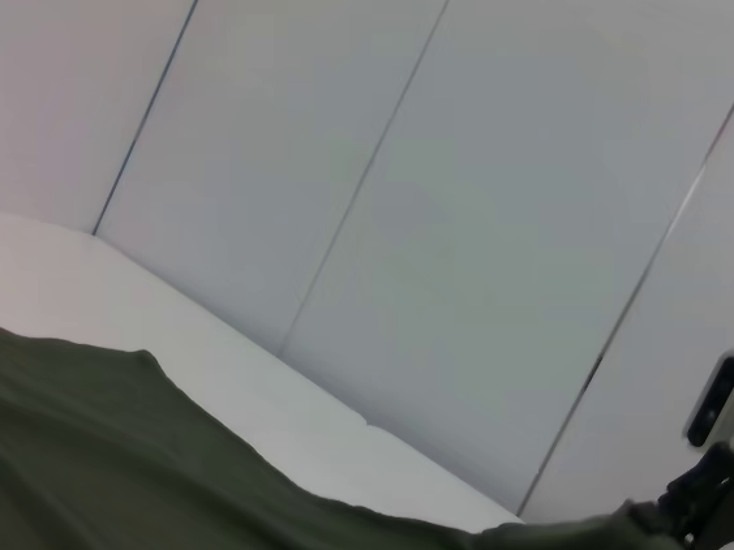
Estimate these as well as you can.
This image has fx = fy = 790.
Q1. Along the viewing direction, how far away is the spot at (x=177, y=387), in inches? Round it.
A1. 30 in

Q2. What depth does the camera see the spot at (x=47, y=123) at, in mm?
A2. 1076 mm

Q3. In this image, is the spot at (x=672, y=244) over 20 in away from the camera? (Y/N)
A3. Y

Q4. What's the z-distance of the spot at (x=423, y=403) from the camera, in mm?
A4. 980 mm

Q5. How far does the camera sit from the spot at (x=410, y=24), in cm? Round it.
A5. 104 cm

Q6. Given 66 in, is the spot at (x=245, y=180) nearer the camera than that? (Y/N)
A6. Y

